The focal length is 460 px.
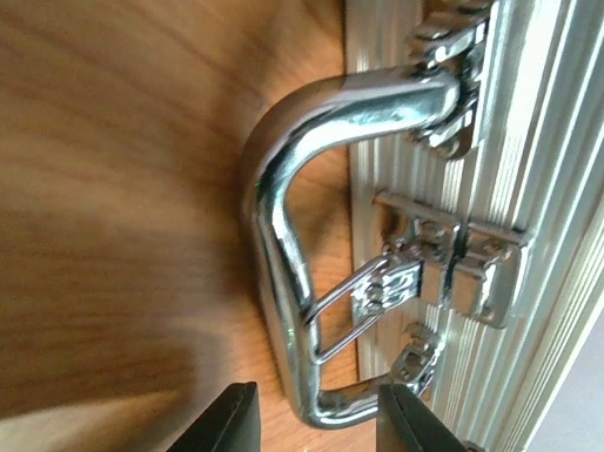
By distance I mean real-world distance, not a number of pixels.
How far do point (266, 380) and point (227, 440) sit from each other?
0.157 feet

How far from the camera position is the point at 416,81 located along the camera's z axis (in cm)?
7.2

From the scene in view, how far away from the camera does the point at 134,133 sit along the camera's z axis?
0.061 metres

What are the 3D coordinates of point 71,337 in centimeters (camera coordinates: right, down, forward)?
(-3.1, 1.5, 6.2)

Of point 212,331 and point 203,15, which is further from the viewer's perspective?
point 212,331

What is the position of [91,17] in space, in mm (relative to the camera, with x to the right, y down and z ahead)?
(-23, -23, 52)

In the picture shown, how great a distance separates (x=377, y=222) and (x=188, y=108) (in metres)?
0.062

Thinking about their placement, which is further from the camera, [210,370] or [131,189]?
[210,370]

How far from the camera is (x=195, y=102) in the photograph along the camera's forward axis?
6.8cm

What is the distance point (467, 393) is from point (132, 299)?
0.110 meters

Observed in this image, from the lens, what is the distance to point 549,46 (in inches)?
2.85

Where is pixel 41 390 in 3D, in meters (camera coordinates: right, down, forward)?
(-0.035, 0.022, 0.061)

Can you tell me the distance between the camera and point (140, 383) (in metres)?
0.076

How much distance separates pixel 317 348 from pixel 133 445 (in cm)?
4.2

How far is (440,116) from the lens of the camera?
0.250 ft

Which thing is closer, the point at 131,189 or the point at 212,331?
the point at 131,189

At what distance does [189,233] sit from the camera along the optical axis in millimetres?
75

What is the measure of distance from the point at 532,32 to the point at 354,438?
0.610 ft

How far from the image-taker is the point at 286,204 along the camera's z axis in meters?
0.078

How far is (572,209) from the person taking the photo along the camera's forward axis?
0.086 metres

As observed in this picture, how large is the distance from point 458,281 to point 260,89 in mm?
61
